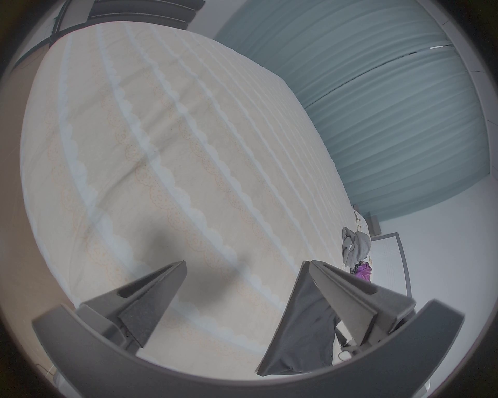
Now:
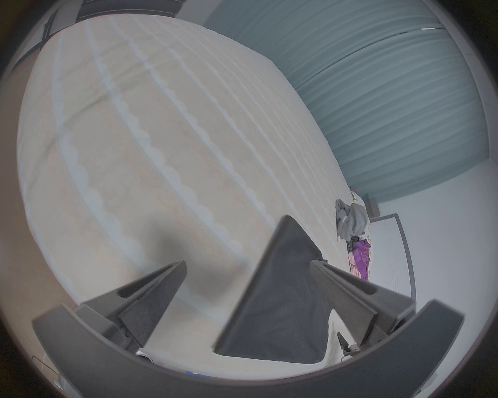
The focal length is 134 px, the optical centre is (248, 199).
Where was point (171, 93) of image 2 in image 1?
[212, 152]
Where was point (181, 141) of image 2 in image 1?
[231, 216]
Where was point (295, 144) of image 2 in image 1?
[312, 182]
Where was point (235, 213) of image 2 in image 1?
[273, 272]
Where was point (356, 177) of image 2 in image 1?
[359, 196]
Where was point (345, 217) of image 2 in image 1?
[351, 245]
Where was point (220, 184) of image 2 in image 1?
[263, 251]
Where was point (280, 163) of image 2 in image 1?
[302, 210]
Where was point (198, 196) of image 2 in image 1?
[249, 268]
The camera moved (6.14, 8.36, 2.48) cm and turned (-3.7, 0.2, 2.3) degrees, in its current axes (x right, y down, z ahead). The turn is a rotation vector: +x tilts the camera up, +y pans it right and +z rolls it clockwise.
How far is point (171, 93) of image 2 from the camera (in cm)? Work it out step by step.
In image 1: (212, 152)
Lens distortion: too large to triangulate
Estimated depth ≈ 15.1 cm
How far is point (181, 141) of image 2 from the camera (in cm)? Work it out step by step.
In image 1: (231, 216)
Lens distortion: too large to triangulate
Estimated depth ≈ 15.0 cm
